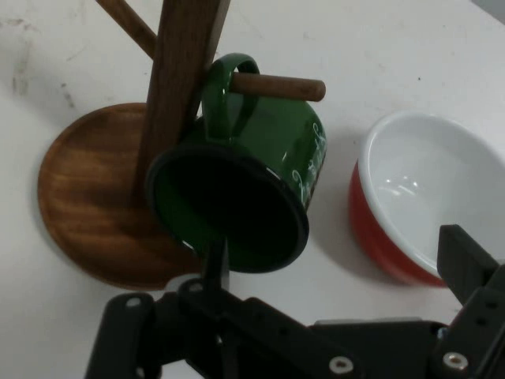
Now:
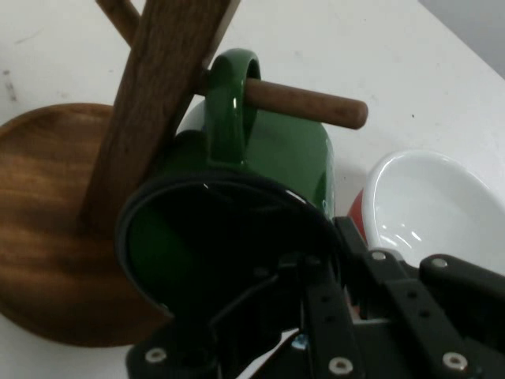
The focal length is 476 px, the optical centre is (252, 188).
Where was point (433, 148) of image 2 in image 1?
[439, 107]
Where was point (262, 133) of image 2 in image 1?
[255, 113]
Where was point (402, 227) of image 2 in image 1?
[405, 179]
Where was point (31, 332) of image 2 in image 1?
[106, 279]
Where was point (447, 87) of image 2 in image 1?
[453, 47]
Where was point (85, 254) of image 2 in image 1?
[140, 221]
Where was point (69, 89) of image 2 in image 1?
[113, 93]
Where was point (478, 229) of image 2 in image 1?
[474, 174]
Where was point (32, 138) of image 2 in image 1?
[90, 136]
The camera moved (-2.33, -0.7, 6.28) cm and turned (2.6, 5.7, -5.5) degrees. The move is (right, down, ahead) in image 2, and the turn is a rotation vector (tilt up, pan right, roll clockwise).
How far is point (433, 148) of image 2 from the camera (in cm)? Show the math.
In image 1: (439, 107)
Lens distortion: small
Without the rotation = (439, 107) rotated by (-2.6, -5.7, 5.5) degrees = (391, 147)
Shift in x = 391 − 433 = -42 px
Pixels from centre = 391 − 252 = 139 px
Depth = (focal length × move right − pixels from centre × move ahead) ÷ shift = (476 × (-2.33) − 139 × 6.28) ÷ (-42) = (-1109.08 − 872.92) ÷ (-42) = -1982 ÷ (-42) = 47.2 cm
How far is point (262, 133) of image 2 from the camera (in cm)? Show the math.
In image 1: (255, 113)
Lens distortion: small
Without the rotation = (255, 113) rotated by (-2.6, -5.7, 5.5) degrees = (214, 133)
Shift in x = 214 − 262 = -48 px
Pixels from centre = 214 − 252 = -38 px
Depth = (focal length × move right − pixels from centre × move ahead) ÷ shift = (476 × (-2.33) − (-38) × 6.28) ÷ (-48) = (-1109.08 − (-238.64)) ÷ (-48) = -870.44 ÷ (-48) = 18.1 cm
